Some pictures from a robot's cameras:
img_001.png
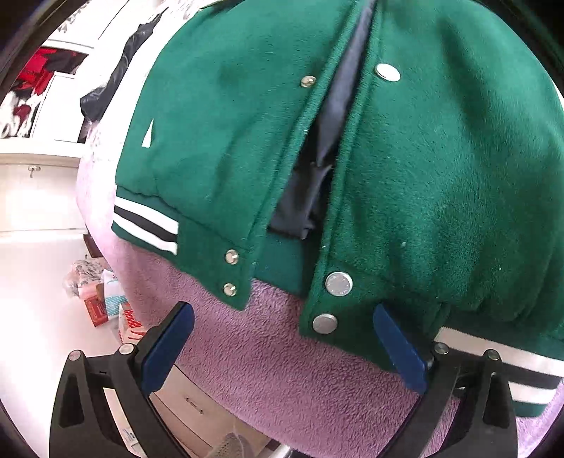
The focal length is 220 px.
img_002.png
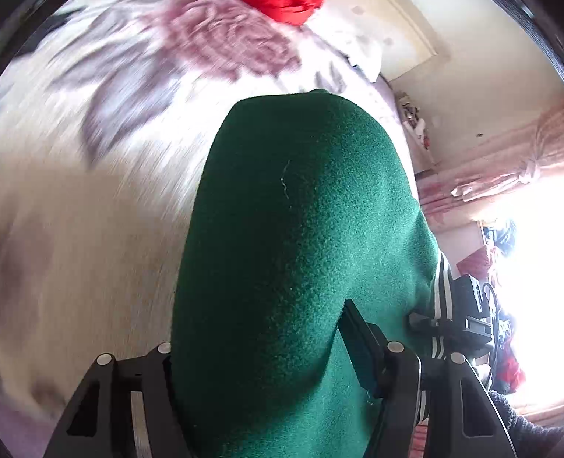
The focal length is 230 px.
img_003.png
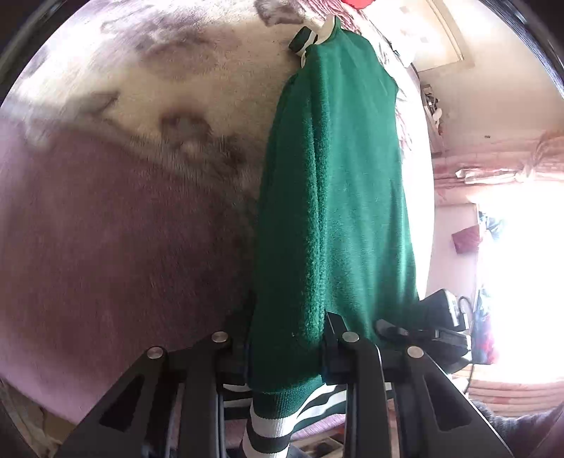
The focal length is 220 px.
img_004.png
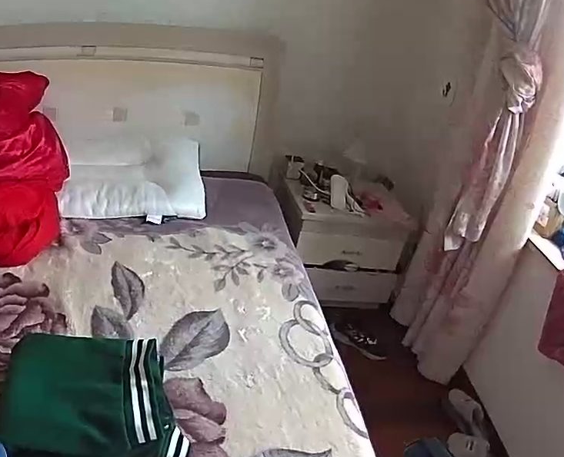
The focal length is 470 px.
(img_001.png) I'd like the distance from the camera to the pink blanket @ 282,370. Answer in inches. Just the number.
5.5

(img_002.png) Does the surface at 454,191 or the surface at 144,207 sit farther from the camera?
surface at 454,191

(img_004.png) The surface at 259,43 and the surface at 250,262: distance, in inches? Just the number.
35.6

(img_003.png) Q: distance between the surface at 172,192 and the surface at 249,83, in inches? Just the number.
6.1

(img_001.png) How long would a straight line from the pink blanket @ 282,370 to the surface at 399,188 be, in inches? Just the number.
5.6

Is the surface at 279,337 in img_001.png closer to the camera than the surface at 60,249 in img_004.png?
yes

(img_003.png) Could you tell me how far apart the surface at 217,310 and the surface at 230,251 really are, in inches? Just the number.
2.2

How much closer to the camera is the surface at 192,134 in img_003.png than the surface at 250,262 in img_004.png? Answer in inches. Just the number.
52.6

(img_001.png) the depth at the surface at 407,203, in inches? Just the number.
3.4

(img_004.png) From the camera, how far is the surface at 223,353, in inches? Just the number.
45.1

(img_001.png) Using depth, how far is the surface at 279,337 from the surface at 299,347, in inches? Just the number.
0.7

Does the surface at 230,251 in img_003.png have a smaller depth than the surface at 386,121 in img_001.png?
no

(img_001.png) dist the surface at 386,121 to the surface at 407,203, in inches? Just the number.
1.6

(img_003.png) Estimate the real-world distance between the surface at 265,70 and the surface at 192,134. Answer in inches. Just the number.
5.6

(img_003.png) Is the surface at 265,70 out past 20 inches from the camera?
no

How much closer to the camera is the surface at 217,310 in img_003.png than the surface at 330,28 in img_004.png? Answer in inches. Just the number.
66.1

